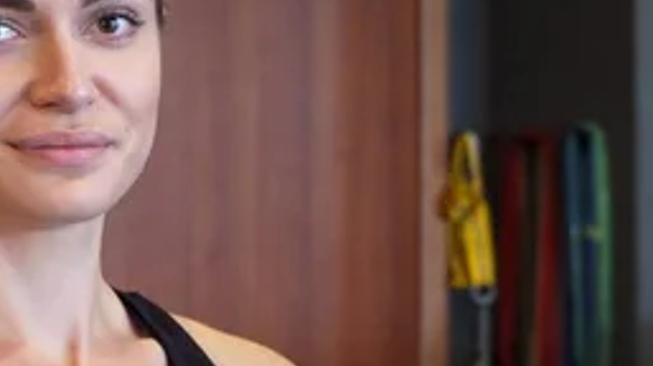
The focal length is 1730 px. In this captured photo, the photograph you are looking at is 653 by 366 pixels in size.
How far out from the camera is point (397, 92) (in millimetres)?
3106

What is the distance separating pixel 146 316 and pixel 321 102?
6.21 ft

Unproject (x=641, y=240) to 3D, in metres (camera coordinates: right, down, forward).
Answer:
(0.52, 0.09, 2.85)

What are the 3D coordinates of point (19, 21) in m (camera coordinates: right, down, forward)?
(-0.17, -0.09, 0.97)

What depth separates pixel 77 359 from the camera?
1.07 meters

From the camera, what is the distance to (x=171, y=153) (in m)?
2.85

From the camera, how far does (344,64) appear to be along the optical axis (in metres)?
3.04

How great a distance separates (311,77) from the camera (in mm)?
3005

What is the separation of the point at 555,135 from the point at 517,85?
0.18 meters

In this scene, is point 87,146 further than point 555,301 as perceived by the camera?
No

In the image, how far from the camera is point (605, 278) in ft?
9.54

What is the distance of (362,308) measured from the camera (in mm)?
3057

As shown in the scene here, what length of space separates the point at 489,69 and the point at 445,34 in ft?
0.45

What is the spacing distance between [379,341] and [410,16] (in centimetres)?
58

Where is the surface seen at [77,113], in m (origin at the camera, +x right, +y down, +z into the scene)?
(-0.14, -0.04, 0.97)

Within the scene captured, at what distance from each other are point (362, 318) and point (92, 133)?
210 cm

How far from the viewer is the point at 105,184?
997mm

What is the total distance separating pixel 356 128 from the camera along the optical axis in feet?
10.0

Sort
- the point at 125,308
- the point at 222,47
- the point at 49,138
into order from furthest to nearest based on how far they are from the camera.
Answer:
the point at 222,47 > the point at 125,308 > the point at 49,138

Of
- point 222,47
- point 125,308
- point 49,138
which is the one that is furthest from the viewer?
point 222,47

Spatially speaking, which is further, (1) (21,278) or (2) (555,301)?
(2) (555,301)

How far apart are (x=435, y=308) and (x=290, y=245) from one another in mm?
309
